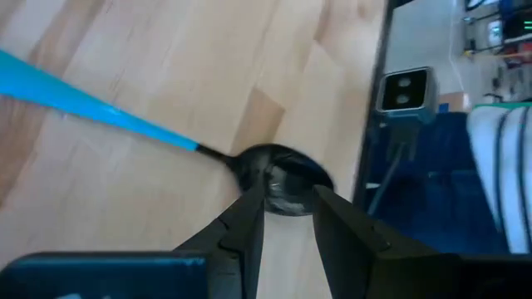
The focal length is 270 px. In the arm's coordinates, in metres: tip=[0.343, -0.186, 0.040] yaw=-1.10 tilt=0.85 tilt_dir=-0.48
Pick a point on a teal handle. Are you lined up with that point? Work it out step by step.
Teal handle: pixel (28, 84)
Spot straight below the gripper: (220, 194)
Offset right in the picture: about -0.083 m
Offset up in the picture: about 0.041 m
Picture right, in the arm's axes = (cos(yaw), sin(yaw)) = (cos(-1.10), sin(-1.10)) = (0.454, -0.891)
Picture up, in the arm's axes = (-sin(yaw), cos(yaw)) = (0.891, 0.454)
Move = offset right * picture right + offset up * picture up = -0.083 * (0.454, -0.891) + 0.041 * (0.891, 0.454) = (-0.001, 0.093) m
New position = tip + move = (0.343, -0.186) + (-0.001, 0.093) = (0.342, -0.093) m
Distance to move = sqrt((-0.001)^2 + 0.093^2) = 0.093 m
Lined up (within 0.02 m)? 0.093 >= 0.02, so no
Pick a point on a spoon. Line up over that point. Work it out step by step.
Spoon: pixel (293, 179)
Spot straight below the gripper: (220, 194)
Offset right in the picture: about 0.035 m
Offset up in the picture: about 0.008 m
Picture right, in the arm's axes = (cos(yaw), sin(yaw)) = (cos(-1.10), sin(-1.10)) = (0.454, -0.891)
Picture up, in the arm's axes = (-sin(yaw), cos(yaw)) = (0.891, 0.454)
Move = offset right * picture right + offset up * picture up = 0.035 * (0.454, -0.891) + 0.008 * (0.891, 0.454) = (0.023, -0.028) m
New position = tip + move = (0.343, -0.186) + (0.023, -0.028) = (0.366, -0.214) m
Distance to move = sqrt(0.023^2 + (-0.028)^2) = 0.036 m
Lined up already (within 0.02 m)? 0.036 >= 0.02, so no
